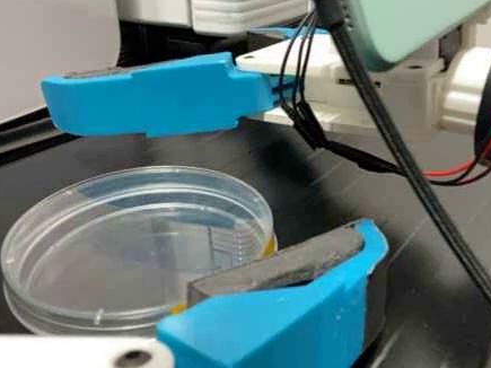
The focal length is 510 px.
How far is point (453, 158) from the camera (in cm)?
28.8
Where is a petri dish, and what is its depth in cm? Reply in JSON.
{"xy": [136, 247], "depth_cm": 18.8}
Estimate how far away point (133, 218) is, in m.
0.21
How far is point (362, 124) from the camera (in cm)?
20.2
